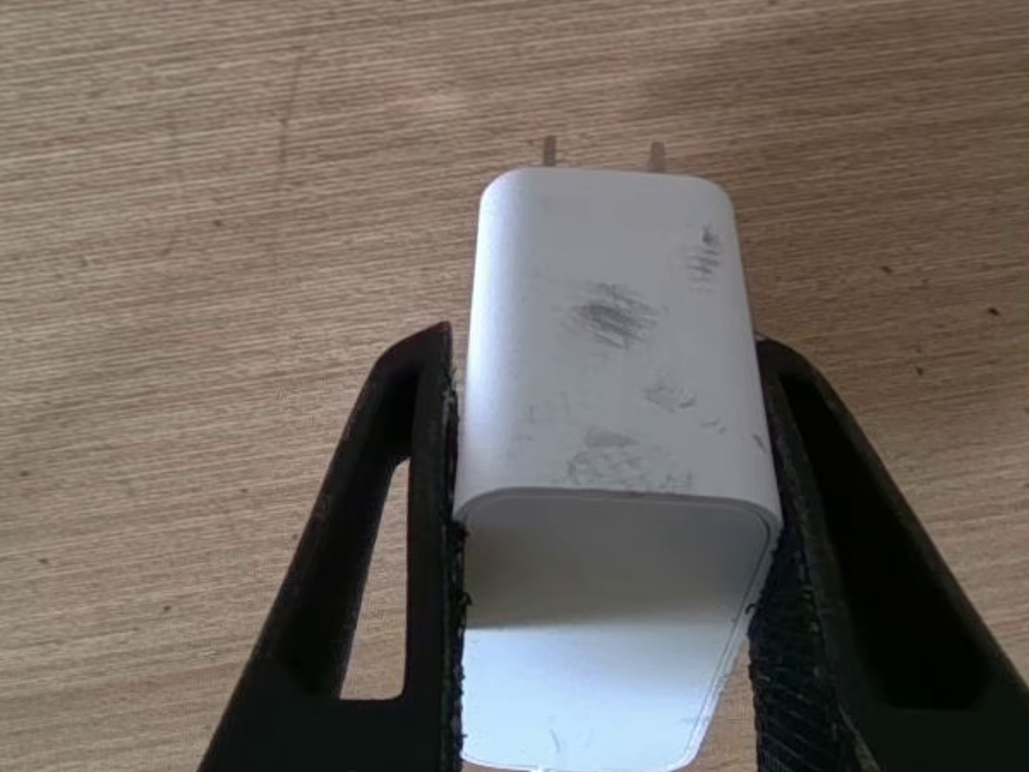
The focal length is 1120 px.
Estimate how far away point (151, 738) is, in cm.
18.1
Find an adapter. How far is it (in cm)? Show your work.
Location: (606, 333)
Edges: (457, 472), (774, 472)
Apparent size = 774 - 457 = 317 px
True size ≈ 3.0 cm
Distance = focal length · true size / apparent size = 1120 · 3.0 / 317 = 10.6 cm
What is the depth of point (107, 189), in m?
0.140
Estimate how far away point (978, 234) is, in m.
0.155
